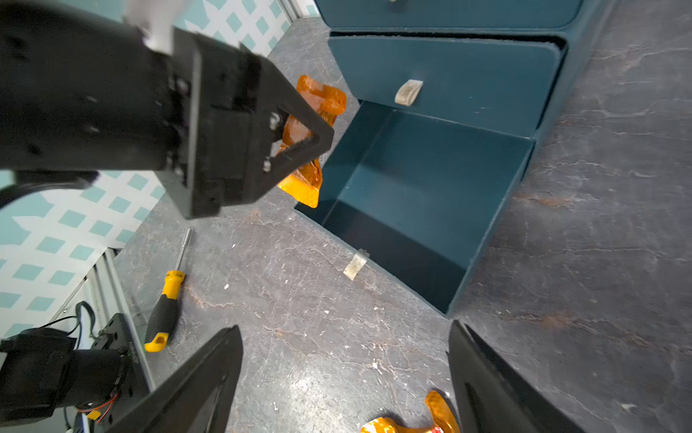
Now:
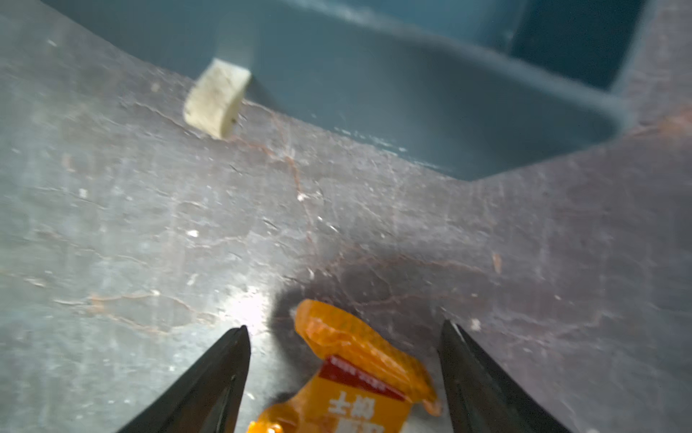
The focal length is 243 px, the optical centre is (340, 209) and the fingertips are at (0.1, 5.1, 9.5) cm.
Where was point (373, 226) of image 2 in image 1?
[405, 331]
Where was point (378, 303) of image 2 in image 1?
[402, 369]
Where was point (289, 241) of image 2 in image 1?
[366, 327]
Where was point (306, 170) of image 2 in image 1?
[379, 297]
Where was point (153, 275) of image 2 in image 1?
[306, 326]
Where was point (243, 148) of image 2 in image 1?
[354, 280]
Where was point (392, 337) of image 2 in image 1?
[406, 389]
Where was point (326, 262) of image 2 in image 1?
[381, 342]
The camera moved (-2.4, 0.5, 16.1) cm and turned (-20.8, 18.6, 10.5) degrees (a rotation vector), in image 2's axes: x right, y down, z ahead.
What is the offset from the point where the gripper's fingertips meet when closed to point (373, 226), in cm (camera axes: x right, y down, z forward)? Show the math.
In image 1: (405, 331)
Lens distortion: small, but non-square pixels can throw off triangulation
Estimated depth ~ 10.7 cm
Right of the camera = (x - centre x) * depth / focal length = (373 - 340) * 10.7 / 243 = 1.5 cm
Down from the camera = (y - centre y) * depth / focal length = (226 - 209) * 10.7 / 243 = 0.7 cm
Offset = (right, down, depth) - fingertips = (1.5, 0.7, 10.7) - (0.1, 5.1, 9.5) = (1.4, -4.4, 1.2) cm
Between the fingers? no
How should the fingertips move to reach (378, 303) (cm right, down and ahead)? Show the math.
In image 1: (402, 369)
Lens distortion: small, but non-square pixels can throw off triangulation
Estimated depth ~ 10.4 cm
Right of the camera ~ 1.6 cm
Down from the camera ~ 3.7 cm
Offset = (right, down, depth) - fingertips = (1.6, 3.7, 10.4) - (0.1, 5.1, 9.5) = (1.5, -1.4, 0.9) cm
Between the fingers? maybe
